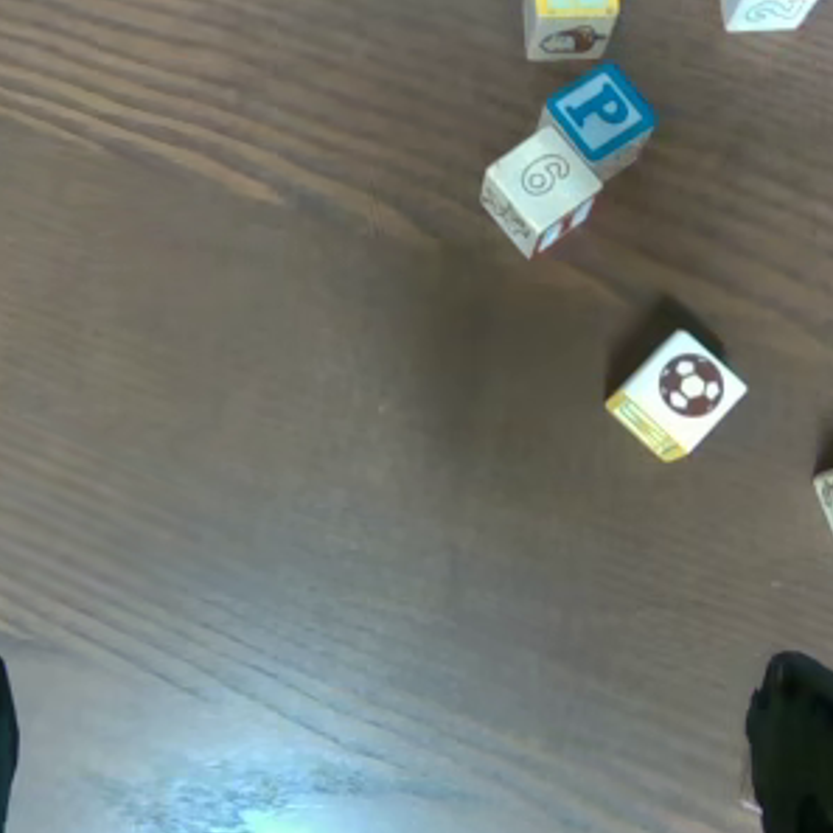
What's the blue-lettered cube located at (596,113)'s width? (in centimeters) about 3.4 centimeters
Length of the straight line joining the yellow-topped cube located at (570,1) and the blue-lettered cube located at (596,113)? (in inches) about 1.8 inches
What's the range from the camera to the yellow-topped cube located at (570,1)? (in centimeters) about 33.2 centimeters
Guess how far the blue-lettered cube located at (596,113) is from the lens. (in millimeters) about 322 millimeters
